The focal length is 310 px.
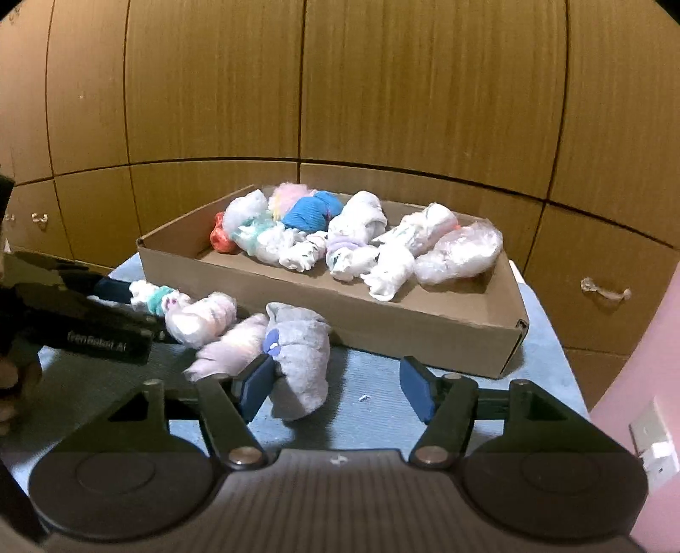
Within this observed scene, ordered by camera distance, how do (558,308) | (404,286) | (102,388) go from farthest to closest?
(558,308)
(404,286)
(102,388)

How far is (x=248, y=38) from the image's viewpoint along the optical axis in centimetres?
27.9

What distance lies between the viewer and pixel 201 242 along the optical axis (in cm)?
29.7

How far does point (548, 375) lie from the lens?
18.2 centimetres

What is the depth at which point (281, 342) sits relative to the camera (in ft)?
0.476

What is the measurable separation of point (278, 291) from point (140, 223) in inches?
16.25

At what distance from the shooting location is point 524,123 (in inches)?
10.69

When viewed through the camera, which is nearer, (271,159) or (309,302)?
(309,302)

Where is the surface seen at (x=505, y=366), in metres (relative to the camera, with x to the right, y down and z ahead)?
(0.108, 0.050, 0.181)

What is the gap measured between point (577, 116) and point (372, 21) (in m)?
0.254

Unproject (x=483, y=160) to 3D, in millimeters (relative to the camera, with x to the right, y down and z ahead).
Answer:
(163, -143, 307)

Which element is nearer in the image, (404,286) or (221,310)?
(221,310)

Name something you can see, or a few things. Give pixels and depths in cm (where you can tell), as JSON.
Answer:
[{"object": "handle", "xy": [606, 292], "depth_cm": 33.4}, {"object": "teal band", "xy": [155, 298]}, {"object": "shallow cardboard box", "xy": [425, 336], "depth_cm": 18.3}, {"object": "blue cloth", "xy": [374, 409], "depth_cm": 17.4}, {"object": "purple flower", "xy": [272, 342]}, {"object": "white outlet", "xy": [655, 443]}]

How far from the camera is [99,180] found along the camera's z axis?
429 millimetres

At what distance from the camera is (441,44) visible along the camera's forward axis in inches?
9.83

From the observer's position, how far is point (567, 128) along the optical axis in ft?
0.842

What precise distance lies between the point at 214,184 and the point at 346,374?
329 millimetres

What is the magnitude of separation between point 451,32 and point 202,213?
32.6cm
